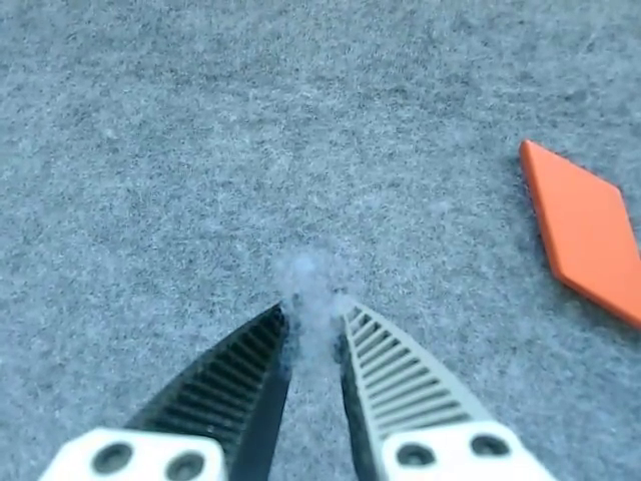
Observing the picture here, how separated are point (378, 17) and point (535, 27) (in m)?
0.061

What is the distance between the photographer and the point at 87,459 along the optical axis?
70 mm

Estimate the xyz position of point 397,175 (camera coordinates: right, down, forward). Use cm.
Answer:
(2.9, -2.5, 17.2)

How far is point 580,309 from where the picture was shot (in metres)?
0.152

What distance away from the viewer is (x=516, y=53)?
0.569 feet

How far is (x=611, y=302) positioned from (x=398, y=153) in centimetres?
8.7

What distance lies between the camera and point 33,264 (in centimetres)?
19.4

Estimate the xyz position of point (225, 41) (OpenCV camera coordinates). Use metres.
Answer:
(-0.041, -0.087, 0.198)

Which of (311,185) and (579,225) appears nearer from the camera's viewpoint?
(579,225)

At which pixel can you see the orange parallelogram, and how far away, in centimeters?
[586,229], 14.8 centimeters

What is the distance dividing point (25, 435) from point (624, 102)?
259mm

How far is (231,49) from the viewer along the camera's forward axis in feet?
0.646

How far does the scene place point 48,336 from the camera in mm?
186

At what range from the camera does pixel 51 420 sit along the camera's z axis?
0.178 metres

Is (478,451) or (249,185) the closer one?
(478,451)

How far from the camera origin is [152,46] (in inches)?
8.07

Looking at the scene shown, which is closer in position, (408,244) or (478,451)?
(478,451)

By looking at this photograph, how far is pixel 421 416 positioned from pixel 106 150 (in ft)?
0.581
